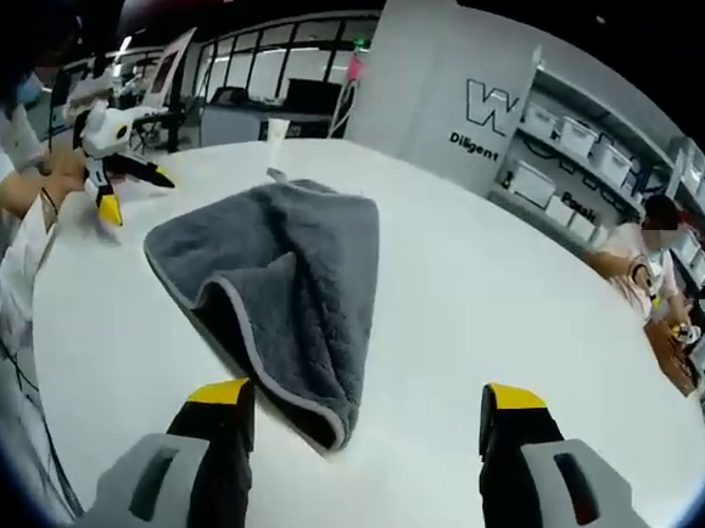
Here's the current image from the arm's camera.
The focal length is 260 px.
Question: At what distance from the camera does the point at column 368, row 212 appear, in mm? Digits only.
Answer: 383

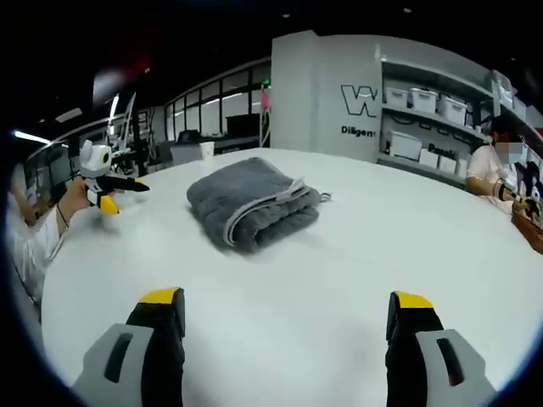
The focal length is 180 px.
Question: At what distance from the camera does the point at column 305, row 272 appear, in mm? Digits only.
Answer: 187

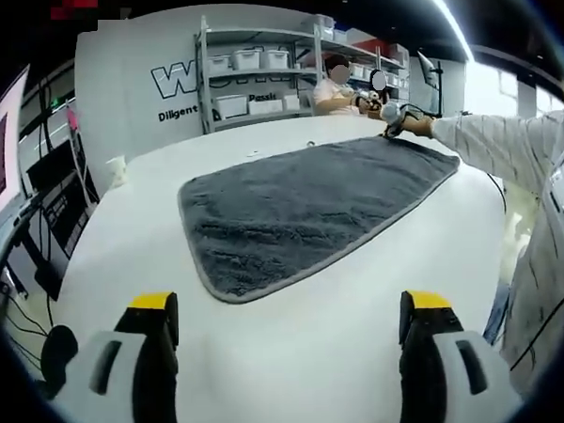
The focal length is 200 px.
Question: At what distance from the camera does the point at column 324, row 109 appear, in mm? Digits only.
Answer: 1470

